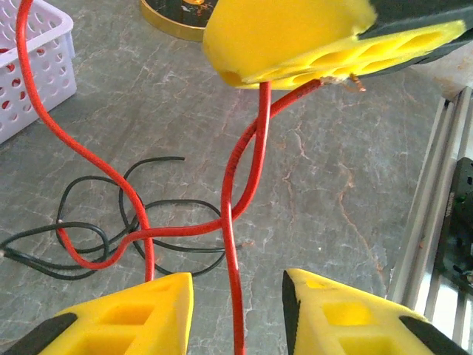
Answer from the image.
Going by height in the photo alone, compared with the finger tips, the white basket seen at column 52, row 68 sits higher.
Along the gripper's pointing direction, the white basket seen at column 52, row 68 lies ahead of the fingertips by 203 millimeters.
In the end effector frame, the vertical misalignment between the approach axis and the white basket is 48 millimeters up.
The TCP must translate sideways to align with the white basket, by 166 millimeters to the left.
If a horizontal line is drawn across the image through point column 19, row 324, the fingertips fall above it.
